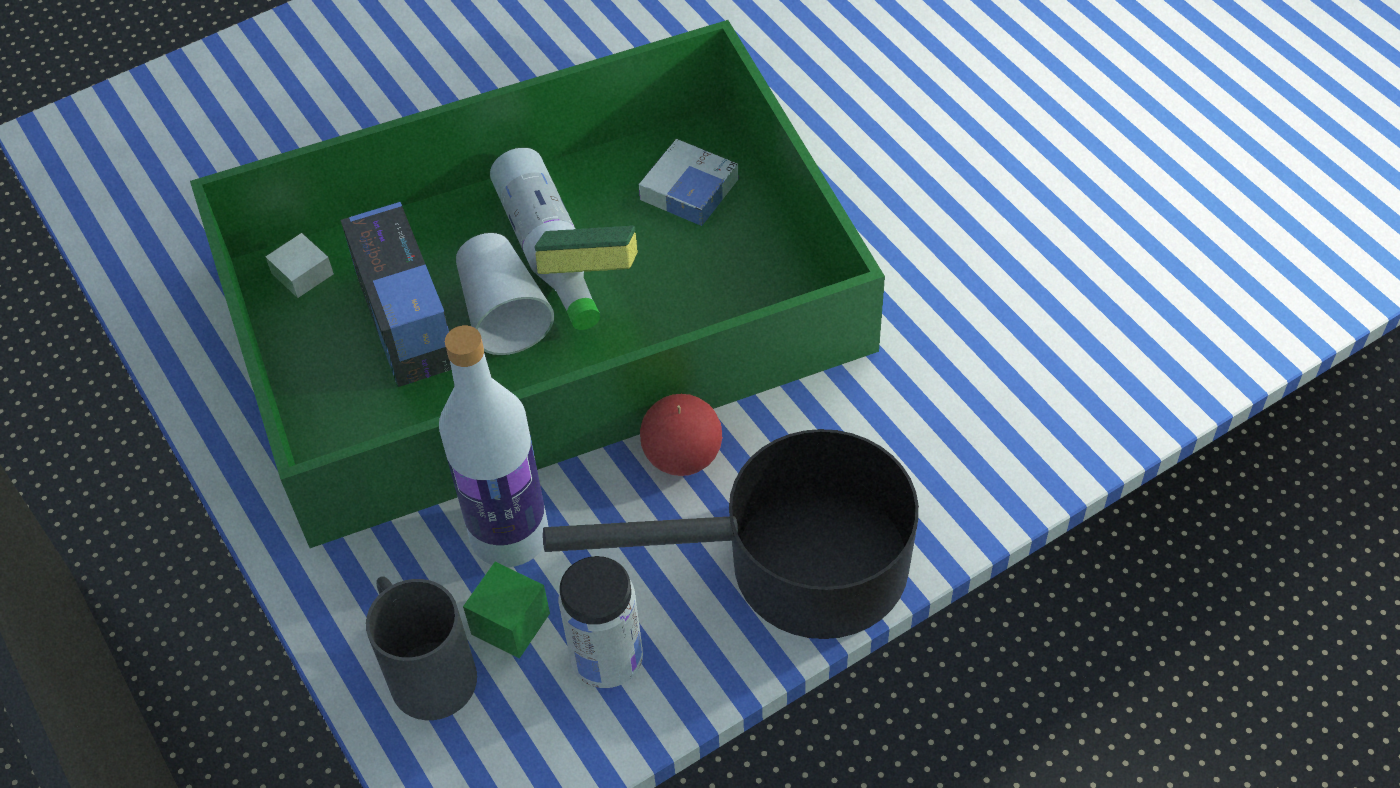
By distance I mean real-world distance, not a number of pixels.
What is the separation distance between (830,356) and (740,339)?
0.12 m

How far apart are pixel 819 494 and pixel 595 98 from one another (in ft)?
1.75

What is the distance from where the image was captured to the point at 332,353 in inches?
70.02

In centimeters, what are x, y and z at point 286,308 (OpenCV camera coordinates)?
(-43.7, -9.0, 181.6)

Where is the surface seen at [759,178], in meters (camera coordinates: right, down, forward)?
(0.066, -0.239, 1.902)

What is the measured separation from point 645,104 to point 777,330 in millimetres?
393

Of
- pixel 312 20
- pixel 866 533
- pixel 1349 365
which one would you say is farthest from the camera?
pixel 1349 365

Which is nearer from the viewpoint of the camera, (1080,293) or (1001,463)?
(1001,463)

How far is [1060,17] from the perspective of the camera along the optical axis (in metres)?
2.04

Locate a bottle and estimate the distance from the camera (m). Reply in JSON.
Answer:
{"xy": [537, 216], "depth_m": 1.801}

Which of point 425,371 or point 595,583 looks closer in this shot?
point 595,583

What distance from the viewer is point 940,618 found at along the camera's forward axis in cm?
252.9

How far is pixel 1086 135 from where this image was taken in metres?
1.93

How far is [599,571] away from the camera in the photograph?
57.64 inches

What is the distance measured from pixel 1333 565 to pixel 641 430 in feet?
4.49

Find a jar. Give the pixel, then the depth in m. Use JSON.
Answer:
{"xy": [600, 621], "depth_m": 1.445}

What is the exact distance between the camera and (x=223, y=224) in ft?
5.97

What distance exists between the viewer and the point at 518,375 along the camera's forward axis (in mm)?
1753

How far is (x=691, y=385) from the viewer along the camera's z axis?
5.504 ft
